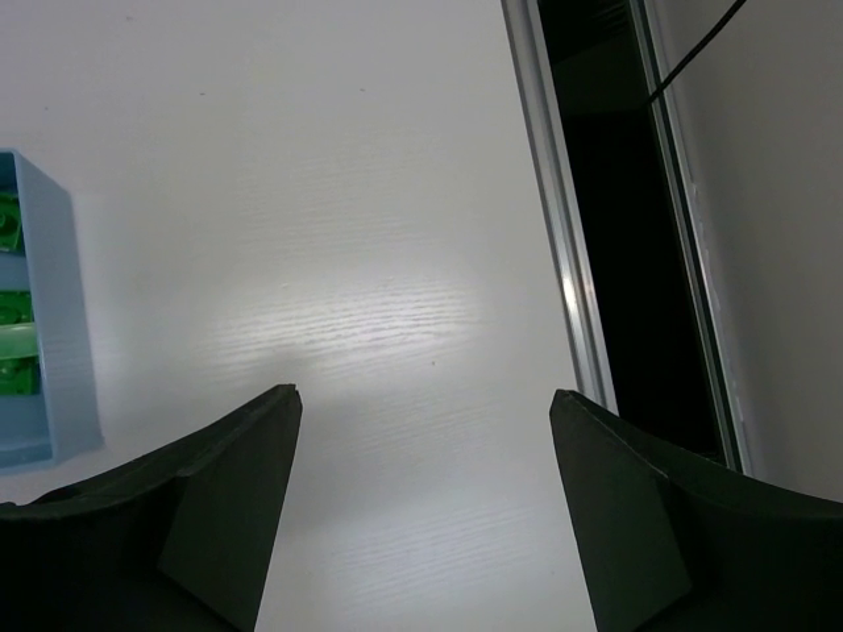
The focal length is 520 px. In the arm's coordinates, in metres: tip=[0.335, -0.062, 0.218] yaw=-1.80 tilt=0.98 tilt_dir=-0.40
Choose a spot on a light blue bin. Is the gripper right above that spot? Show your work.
Light blue bin: at (30, 433)
Spot straight below the gripper: (345, 386)
Gap right in the image ≈ -0.196 m
Gap up in the image ≈ -0.026 m
Image right, in the arm's axes = (cos(yaw), sin(yaw)) = (cos(-1.80), sin(-1.80)) = (-0.227, -0.974)
Image up, in the arm's axes = (-sin(yaw), cos(yaw)) = (0.974, -0.227)
Move = gap right * image right + gap up * image up = -0.196 * (-0.227, -0.974) + (-0.026) * (0.974, -0.227) = (0.019, 0.197) m
Goal = tip + move = (0.335, -0.062) + (0.019, 0.197) = (0.354, 0.135) m
Length of the move = sqrt(0.019^2 + 0.197^2) = 0.198 m
Lined up (within 0.02 m)? 0.198 >= 0.02, so no
